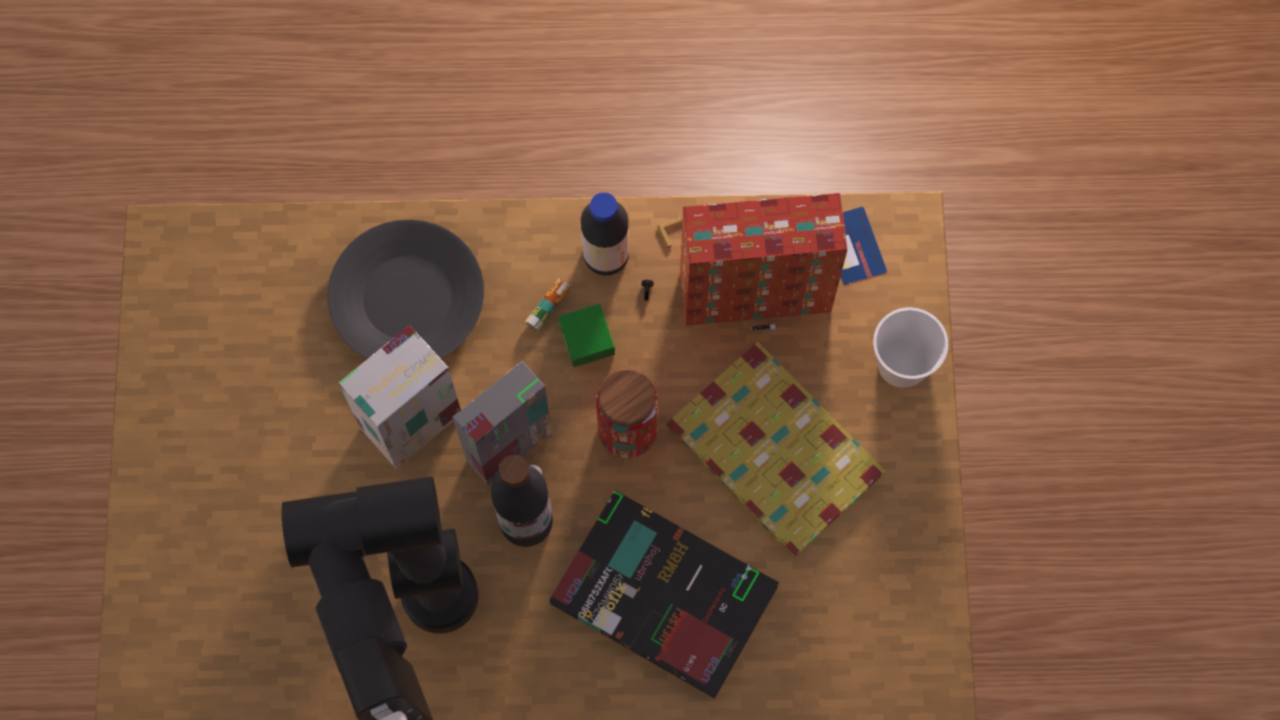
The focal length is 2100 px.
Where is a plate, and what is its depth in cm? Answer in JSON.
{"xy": [405, 287], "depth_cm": 242.5}
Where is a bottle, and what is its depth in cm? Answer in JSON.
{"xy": [605, 235], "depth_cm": 232.2}
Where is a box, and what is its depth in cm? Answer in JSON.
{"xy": [402, 396], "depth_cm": 220.4}
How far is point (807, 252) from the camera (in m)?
2.220
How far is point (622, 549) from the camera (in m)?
2.311
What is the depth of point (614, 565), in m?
2.306
